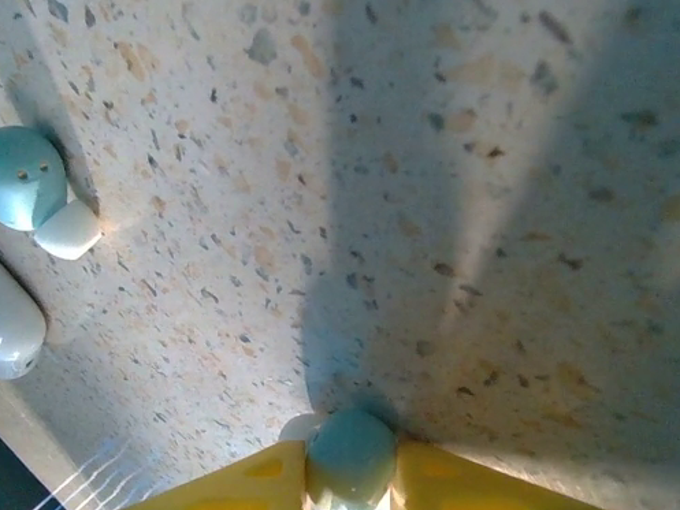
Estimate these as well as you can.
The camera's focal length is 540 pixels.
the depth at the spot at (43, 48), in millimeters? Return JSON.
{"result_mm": 89}

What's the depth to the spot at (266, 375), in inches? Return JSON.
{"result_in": 4.2}

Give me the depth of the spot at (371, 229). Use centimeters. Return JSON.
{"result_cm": 6.7}

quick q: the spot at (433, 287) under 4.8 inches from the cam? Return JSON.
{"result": true}

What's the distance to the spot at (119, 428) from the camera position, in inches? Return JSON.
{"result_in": 8.3}

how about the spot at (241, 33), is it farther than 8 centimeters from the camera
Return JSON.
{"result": false}

